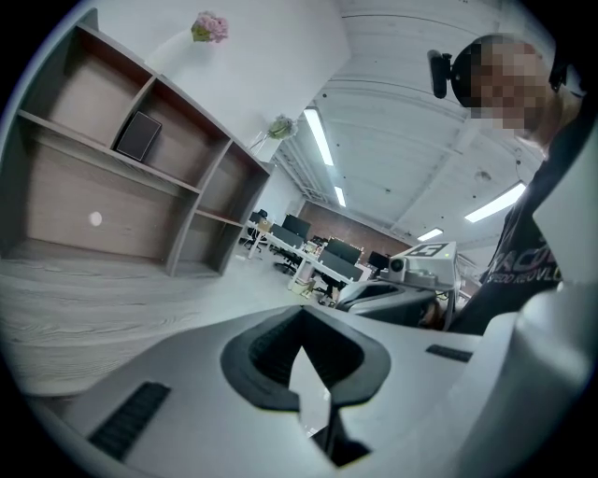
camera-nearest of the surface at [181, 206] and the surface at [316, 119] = surface at [181, 206]
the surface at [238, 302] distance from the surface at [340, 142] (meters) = 2.304
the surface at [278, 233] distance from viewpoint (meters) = 2.370
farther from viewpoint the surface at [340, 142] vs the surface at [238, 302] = surface at [340, 142]
